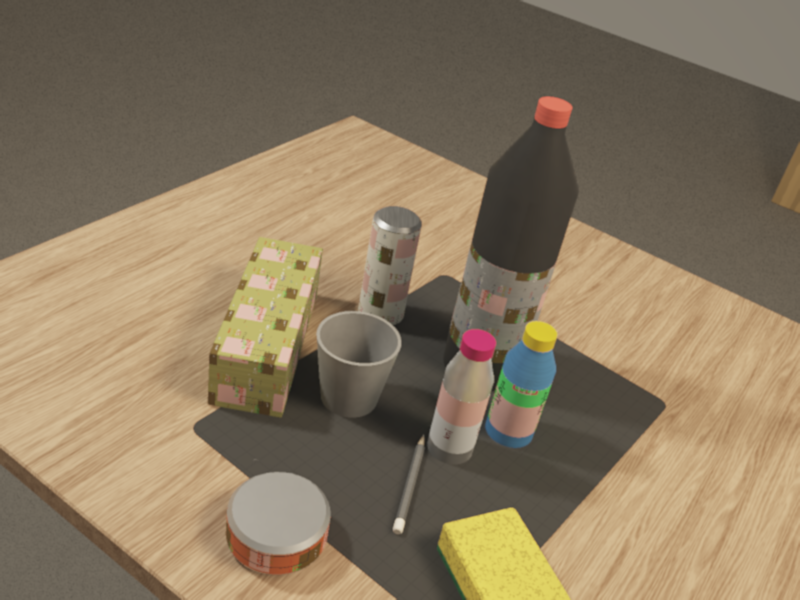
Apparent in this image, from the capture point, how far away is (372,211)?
46.62 inches

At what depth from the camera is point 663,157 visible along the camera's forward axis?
3782 mm

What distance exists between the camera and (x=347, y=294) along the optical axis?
3.346ft

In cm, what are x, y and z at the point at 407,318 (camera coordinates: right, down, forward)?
(0.9, 2.2, 99.9)

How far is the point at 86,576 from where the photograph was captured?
1.698 m

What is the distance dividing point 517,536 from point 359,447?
0.180 meters

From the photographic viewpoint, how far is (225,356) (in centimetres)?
79.8

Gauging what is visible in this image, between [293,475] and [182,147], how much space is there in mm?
2627

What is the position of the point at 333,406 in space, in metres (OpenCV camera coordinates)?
(-0.066, 0.105, 0.848)

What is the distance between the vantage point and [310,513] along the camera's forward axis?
2.318 feet

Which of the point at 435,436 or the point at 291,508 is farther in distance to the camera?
the point at 435,436

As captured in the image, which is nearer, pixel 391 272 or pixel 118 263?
pixel 391 272

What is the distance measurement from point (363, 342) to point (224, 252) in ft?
0.881

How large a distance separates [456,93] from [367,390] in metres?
3.349

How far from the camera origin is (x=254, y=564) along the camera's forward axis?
2.249 feet

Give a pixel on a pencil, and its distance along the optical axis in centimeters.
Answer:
(409, 488), 78.1 centimeters

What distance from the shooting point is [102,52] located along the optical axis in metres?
3.731

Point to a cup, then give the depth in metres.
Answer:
(356, 345), 0.877 metres

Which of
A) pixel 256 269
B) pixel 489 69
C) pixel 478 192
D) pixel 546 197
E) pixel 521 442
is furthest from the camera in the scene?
pixel 489 69
